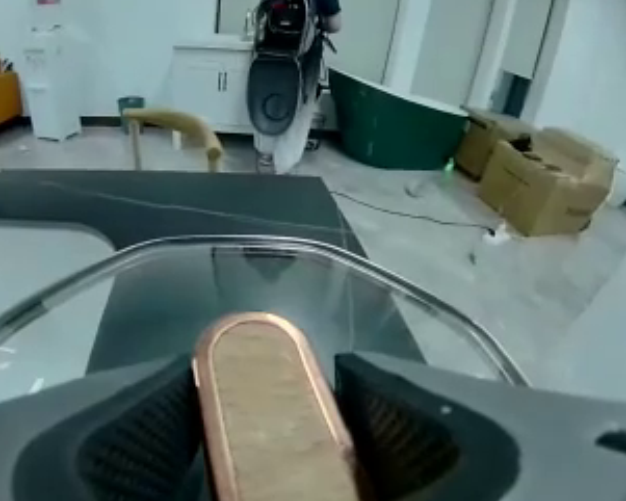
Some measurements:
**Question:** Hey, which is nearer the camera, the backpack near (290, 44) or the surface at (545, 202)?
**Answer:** The backpack near (290, 44)

